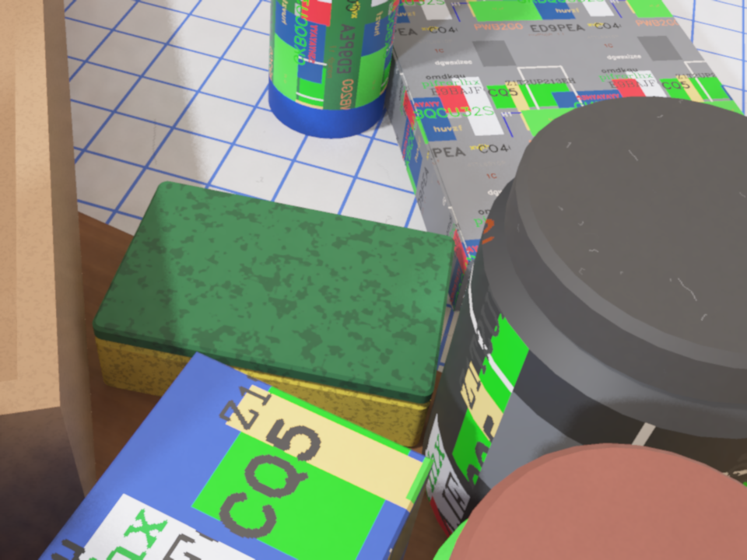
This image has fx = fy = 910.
**What's the camera depth reading for the sponge seen at (281, 305), in cm?**
roughly 27.1 cm

**Distance from the sponge seen at (281, 305) to the surface at (249, 199), in cm?**
roughly 4.6 cm

**Find the distance between the surface at (471, 343) and the camera. I need it in cm.**
roughly 21.1 cm

**Judging from the image, how far is the surface at (386, 82) from the surface at (449, 161), in cm?**
roughly 6.2 cm

**Which one is farther, camera-wise: the surface at (355, 340) or the surface at (390, 556)?**
the surface at (355, 340)

